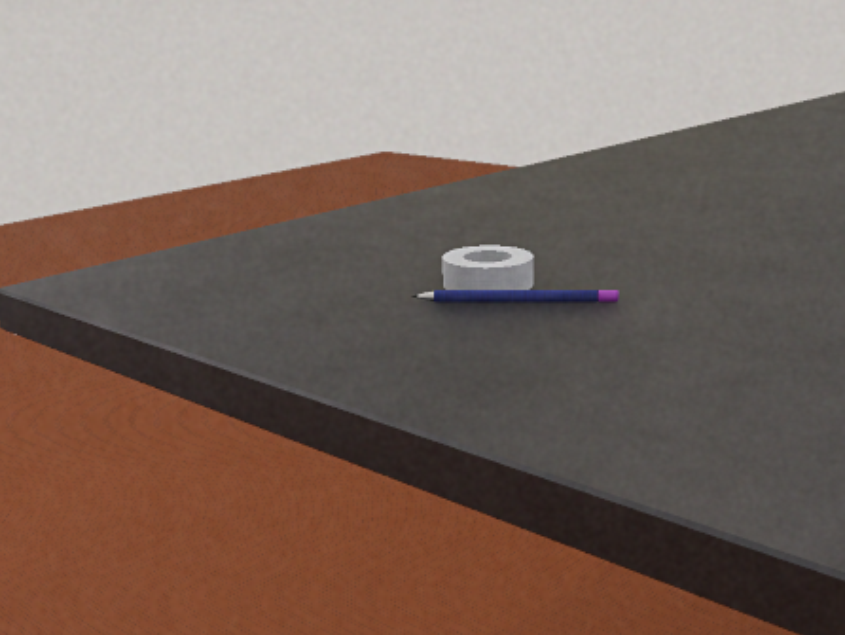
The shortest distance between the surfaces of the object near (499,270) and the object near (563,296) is 0.8 centimetres.
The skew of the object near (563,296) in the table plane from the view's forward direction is 85 degrees.
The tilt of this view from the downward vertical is 73 degrees.
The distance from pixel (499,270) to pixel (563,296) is 4.5 centimetres.
